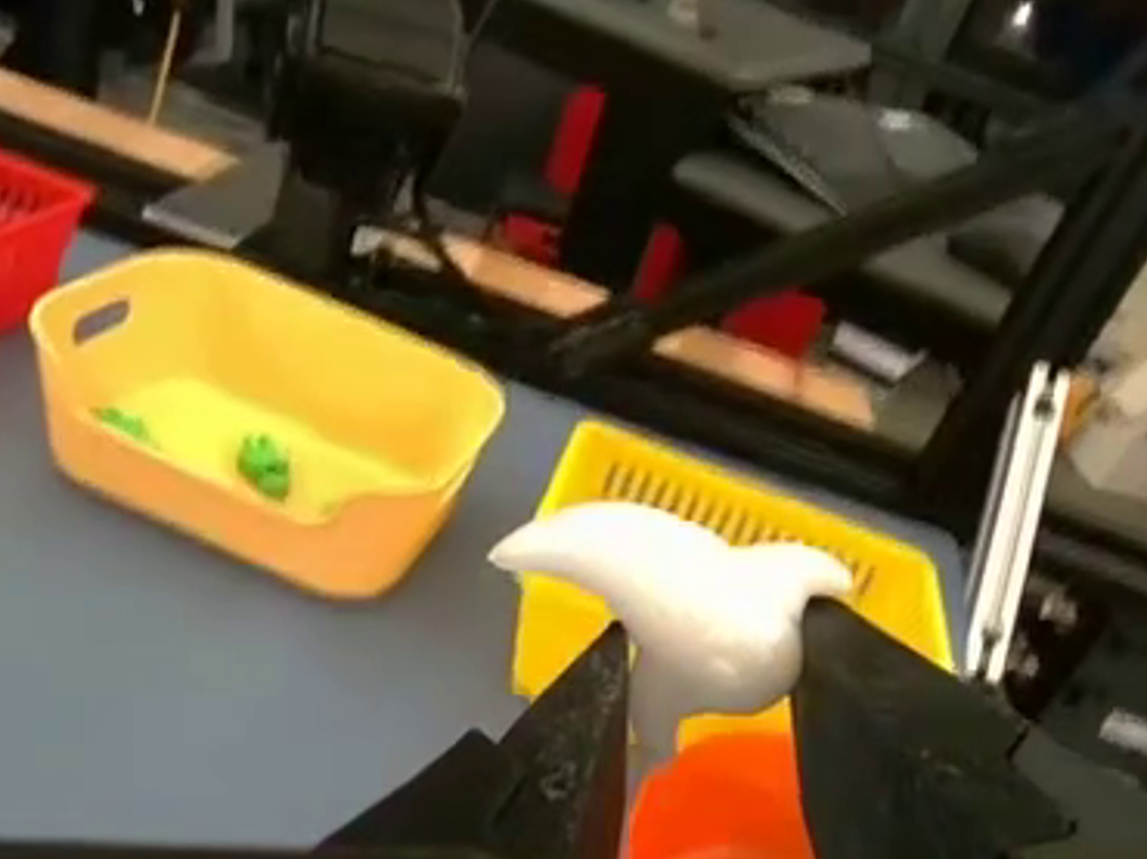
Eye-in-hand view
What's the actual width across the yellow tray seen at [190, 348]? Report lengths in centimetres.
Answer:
Approximately 15.6 cm.
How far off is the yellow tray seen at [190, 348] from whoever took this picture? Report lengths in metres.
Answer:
The depth is 0.411 m.
